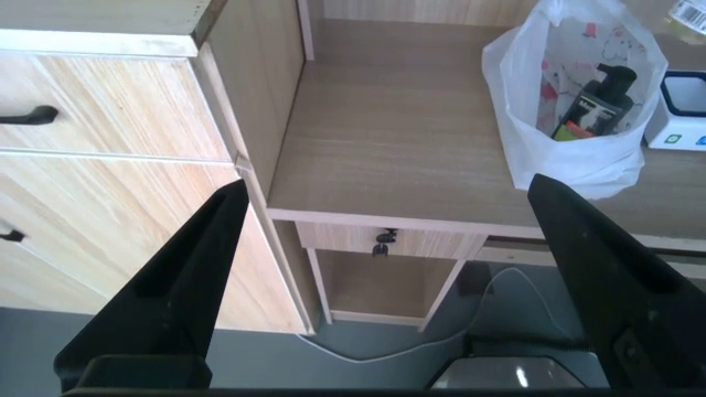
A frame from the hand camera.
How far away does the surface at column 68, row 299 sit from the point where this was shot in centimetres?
91.8 centimeters
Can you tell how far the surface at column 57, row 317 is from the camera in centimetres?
112.6 centimeters
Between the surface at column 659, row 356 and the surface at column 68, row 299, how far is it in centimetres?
115.4 centimeters
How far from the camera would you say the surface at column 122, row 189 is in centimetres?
44.4 centimeters
